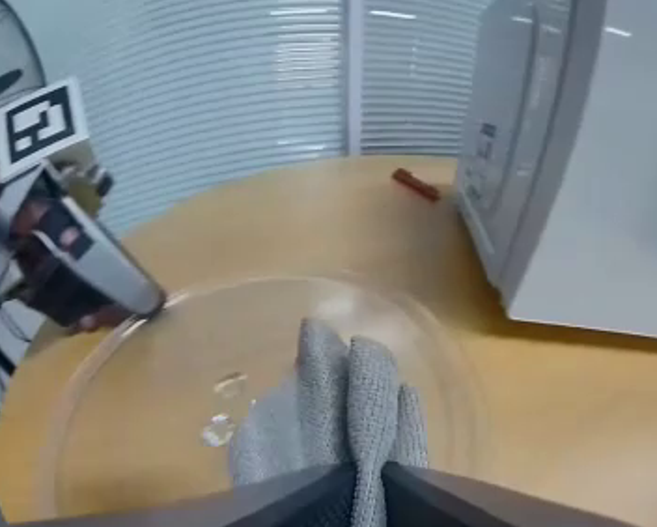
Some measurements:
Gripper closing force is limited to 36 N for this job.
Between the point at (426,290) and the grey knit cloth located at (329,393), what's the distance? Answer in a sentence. They're about 5.2in apart.
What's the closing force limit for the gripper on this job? The closing force limit is 36 N.
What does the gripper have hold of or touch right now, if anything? It is holding a grey knit cloth.
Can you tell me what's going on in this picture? A gripper is at a grey knit cloth over a clear round glass plate on a wooden table, with a white appliance, a small red object, another gripper device and window blinds also in view.
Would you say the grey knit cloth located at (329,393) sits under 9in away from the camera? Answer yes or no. Yes
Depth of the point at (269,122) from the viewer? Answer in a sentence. It's 27.6in away.
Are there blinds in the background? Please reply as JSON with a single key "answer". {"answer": "yes"}
